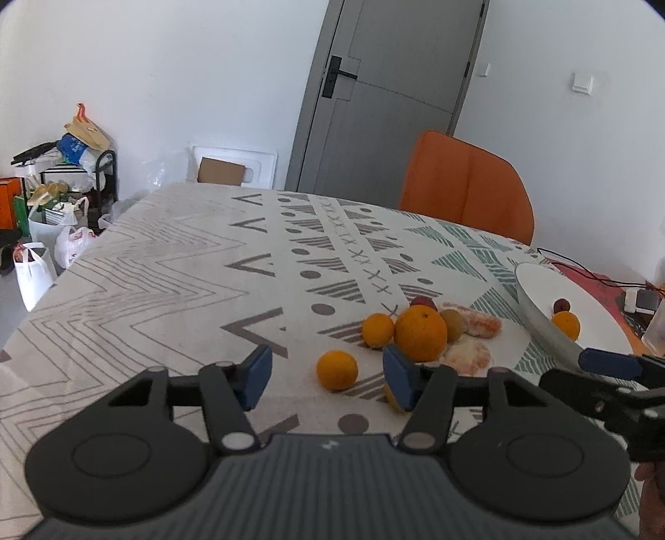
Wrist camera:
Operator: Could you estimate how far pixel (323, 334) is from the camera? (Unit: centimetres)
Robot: About 21.1 cm from the camera.
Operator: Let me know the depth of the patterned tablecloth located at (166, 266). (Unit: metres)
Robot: Its depth is about 0.235 m.
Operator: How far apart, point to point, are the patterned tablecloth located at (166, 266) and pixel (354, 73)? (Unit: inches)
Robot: The distance is about 59.7 in.
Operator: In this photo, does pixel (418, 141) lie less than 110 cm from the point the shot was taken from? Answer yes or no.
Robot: yes
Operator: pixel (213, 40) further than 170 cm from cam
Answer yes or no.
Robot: no
